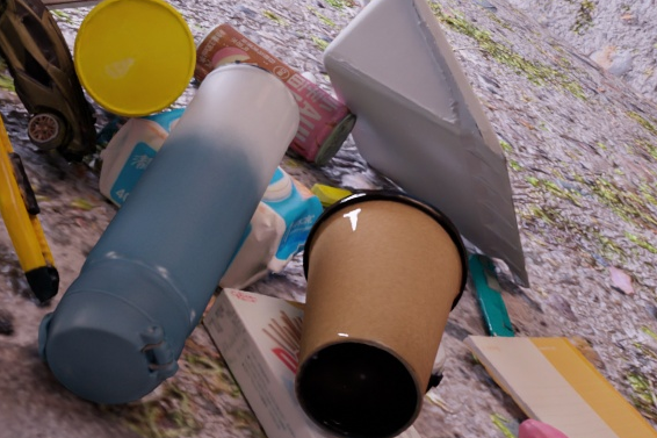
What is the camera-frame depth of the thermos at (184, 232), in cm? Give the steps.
Edge pixels: (281, 82), (76, 395)
Actual size parallel to the image plane ≈ 19.3 cm
Size in the image = √((281 − 76)² + (395 − 82)²) = 374 px
Focal length ≈ 1070 px
Depth = focal length × actual size ÷ size in the image = 1070 × 19.3 ÷ 374 = 55.2 cm
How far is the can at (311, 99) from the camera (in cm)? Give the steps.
Edge pixels: (201, 41), (341, 146)
Actual size parallel to the image plane ≈ 15.1 cm
Size in the image = √((341 − 201)² + (146 − 41)²) = 175 px
Depth = focal length × actual size ÷ size in the image = 1070 × 15.1 ÷ 175 = 92.3 cm
